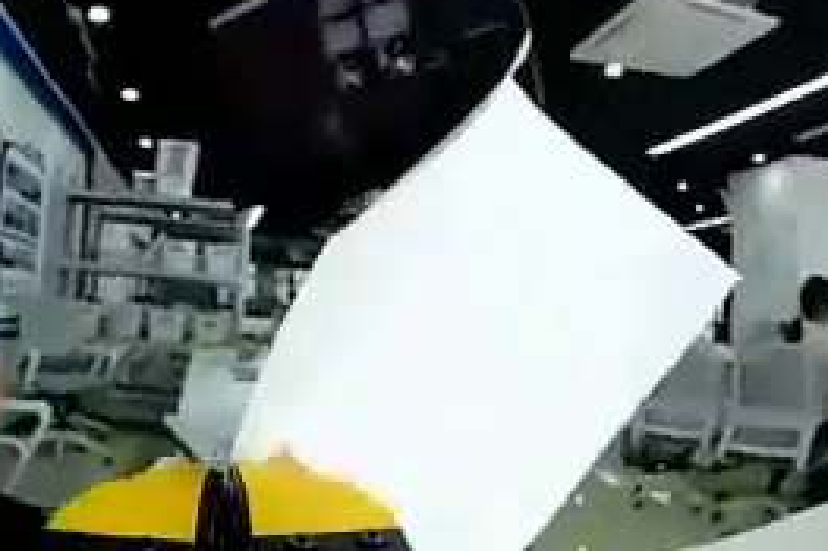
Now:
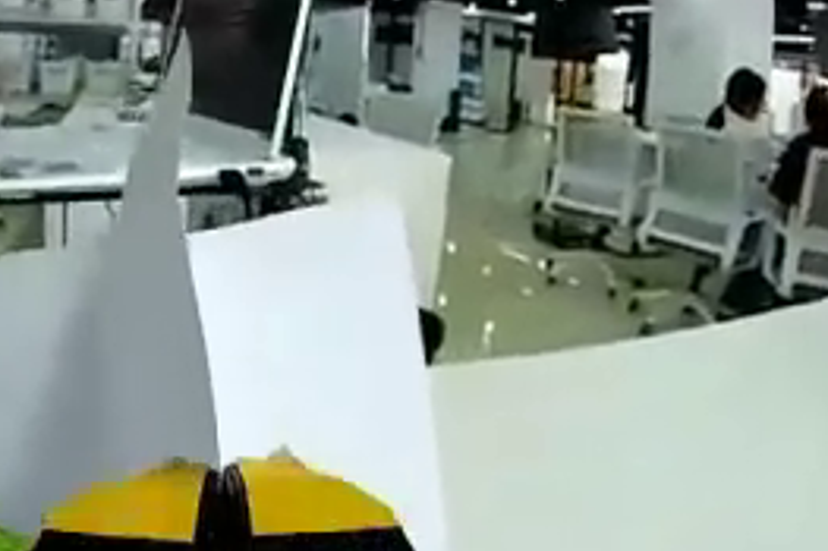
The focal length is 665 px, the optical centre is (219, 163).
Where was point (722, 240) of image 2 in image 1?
[794, 444]
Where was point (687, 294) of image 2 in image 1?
[766, 497]
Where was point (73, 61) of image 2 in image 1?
[180, 310]
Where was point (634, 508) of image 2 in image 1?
out of view
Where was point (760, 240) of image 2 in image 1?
out of view
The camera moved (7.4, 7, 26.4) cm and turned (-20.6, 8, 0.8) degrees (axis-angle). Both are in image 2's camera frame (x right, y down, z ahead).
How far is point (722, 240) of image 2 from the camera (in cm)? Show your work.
Same point in image 1: (794, 444)
Lens distortion: too large to triangulate
Depth by eye ~ 214.4 cm
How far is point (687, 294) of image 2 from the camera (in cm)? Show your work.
Same point in image 1: (766, 497)
Lens distortion: too large to triangulate
Depth by eye ~ 264.9 cm
